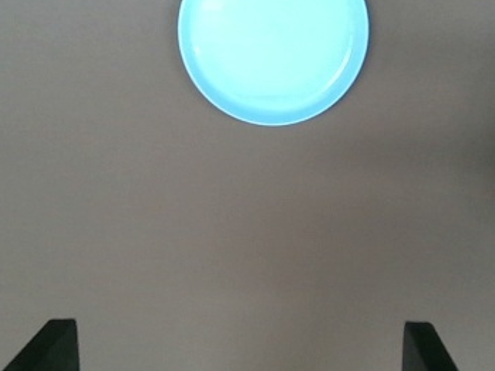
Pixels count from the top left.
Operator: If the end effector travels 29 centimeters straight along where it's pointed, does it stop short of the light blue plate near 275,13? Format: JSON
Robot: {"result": true}
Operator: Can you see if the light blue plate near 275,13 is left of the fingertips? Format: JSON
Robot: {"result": false}
